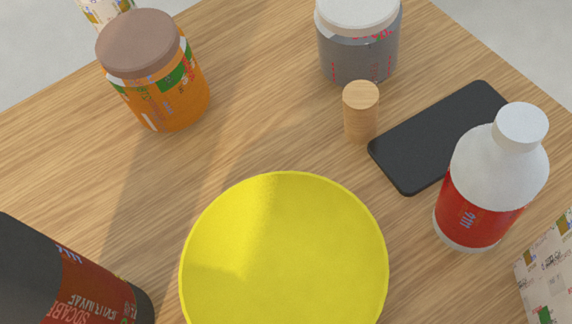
Tell me the distance between the camera and the cylinder at x=360, y=111. Measure in millimeters. Just the number.
426
Give me the range from the camera to the bowl at x=284, y=264. Measure in millimeters. Just the number.
426
How much further from the camera does the spot at x=209, y=260 appear to be than the spot at x=81, y=259? Measure in millimeters. Just the number.
94
